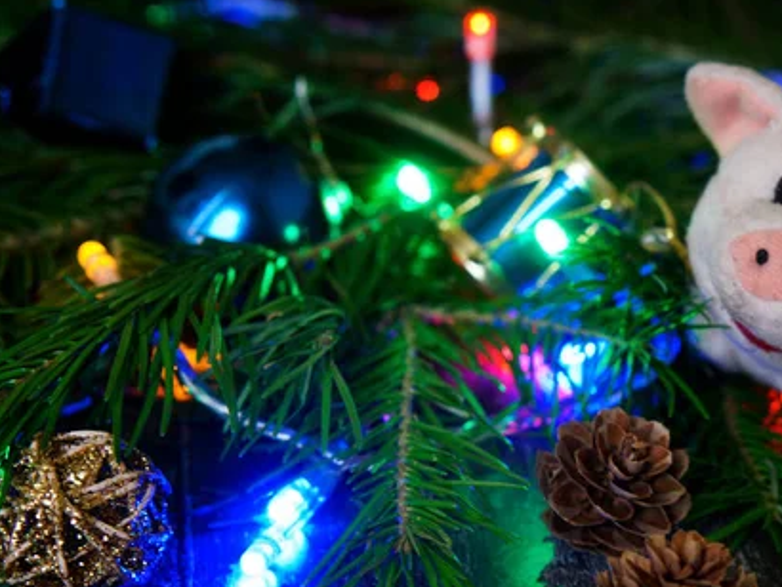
is the camera less than 0.25 m away from the golden wicker ball ornament seen at 77,519
No
is the camera less than 0.3 m away from the blue glass ball ornament seen at 237,195
No
is the camera less than 0.7 m away from point 660,364
Yes
is the camera less than 0.9 m away from point 266,338
Yes
is the camera less than 0.3 m away from point 651,42
No
